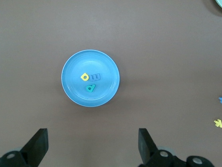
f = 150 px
Along where the gripper points, the separation between its tips and the blue plate at (70, 91) is 37 centimetres.
With respect to the gripper tips, the lateral displacement of the blue plate at (70, 91) is 10 centimetres to the left.
